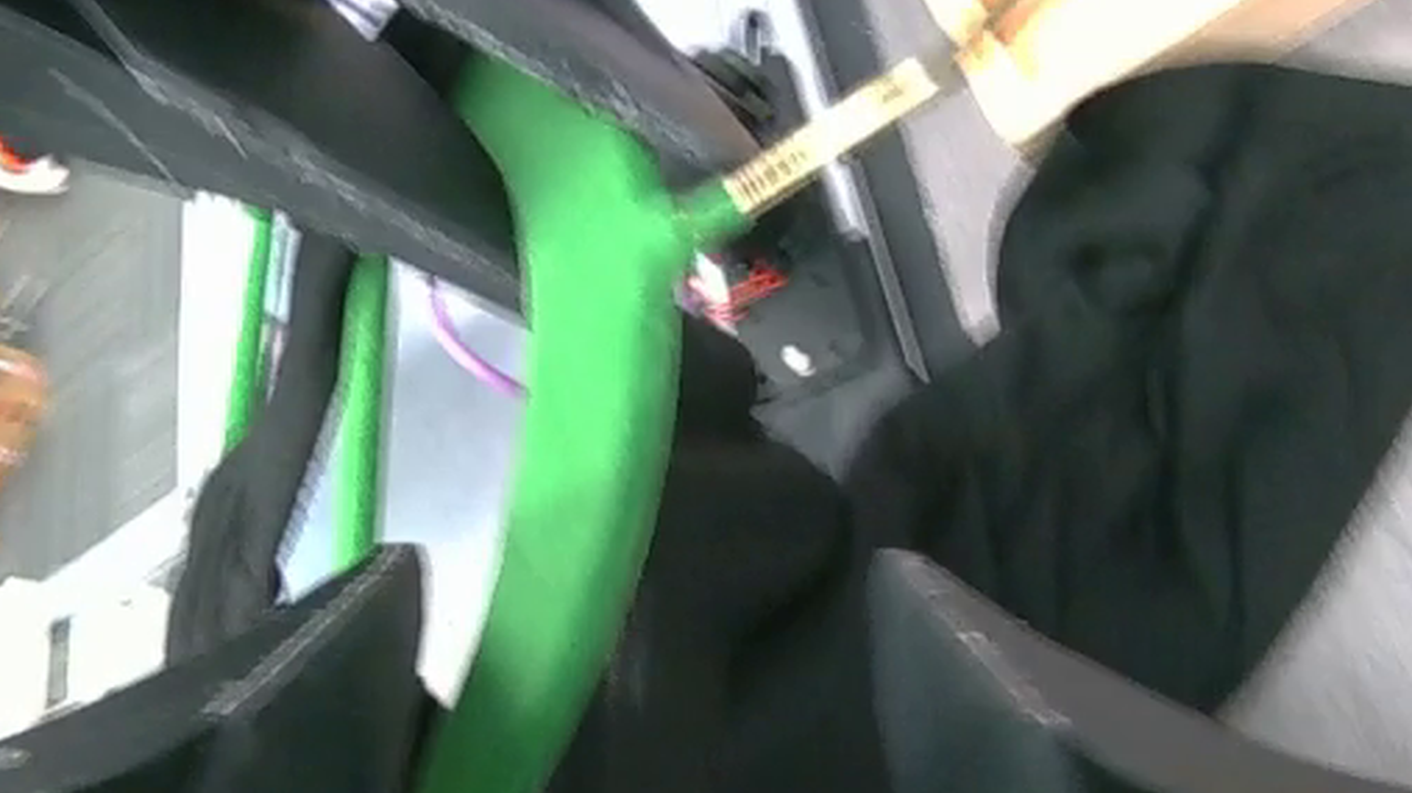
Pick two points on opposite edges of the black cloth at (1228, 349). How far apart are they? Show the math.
Real size ≈ 17.0 cm
Endpoints: (1006, 230), (1394, 438)
Size in pixels = √((1394 - 1006)² + (438 - 230)²) = 440 px
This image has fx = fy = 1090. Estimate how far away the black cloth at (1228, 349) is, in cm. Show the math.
Depth = focal length · real size / size in pixels = 1090 · 17.0 / 440 = 42.1 cm
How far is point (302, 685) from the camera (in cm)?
9.7
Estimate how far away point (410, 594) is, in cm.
13.6
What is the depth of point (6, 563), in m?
2.880
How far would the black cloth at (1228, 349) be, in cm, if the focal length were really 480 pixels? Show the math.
Depth = focal length · real size / size in pixels = 480 · 17.0 / 440 = 18.5 cm
